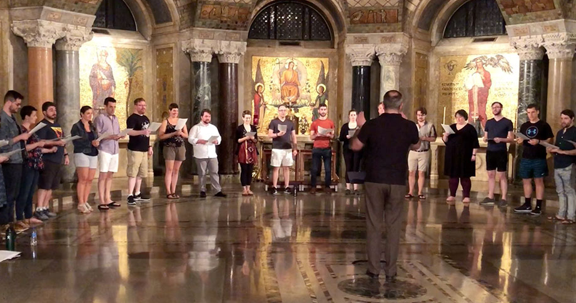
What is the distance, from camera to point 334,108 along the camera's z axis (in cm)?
1662

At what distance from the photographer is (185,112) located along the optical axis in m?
14.6

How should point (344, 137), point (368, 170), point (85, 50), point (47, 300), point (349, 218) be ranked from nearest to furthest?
point (47, 300), point (368, 170), point (349, 218), point (344, 137), point (85, 50)

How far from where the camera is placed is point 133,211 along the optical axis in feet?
30.8

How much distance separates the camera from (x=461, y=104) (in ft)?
52.6

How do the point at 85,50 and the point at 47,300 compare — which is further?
the point at 85,50

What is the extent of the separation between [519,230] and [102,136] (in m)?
5.77

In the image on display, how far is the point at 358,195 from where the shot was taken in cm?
1148

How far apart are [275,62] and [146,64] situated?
3.32 m

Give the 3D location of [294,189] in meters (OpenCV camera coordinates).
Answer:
(0.11, 0.69, 11.56)

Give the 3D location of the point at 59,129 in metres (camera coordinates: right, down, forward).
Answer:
(-3.03, -0.29, 8.41)

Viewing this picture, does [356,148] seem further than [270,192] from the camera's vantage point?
No

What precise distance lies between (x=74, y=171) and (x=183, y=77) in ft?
11.7

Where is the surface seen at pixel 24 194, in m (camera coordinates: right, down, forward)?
(-3.20, 0.52, 7.69)

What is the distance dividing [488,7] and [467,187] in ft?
22.3

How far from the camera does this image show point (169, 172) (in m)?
10.8

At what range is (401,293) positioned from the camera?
521 centimetres

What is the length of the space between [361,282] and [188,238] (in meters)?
2.58

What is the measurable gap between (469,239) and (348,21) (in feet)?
28.5

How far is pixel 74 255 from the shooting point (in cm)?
635

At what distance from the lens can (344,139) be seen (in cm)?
1110

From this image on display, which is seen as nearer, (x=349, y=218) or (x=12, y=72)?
(x=349, y=218)

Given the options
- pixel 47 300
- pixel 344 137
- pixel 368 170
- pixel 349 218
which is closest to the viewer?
pixel 47 300
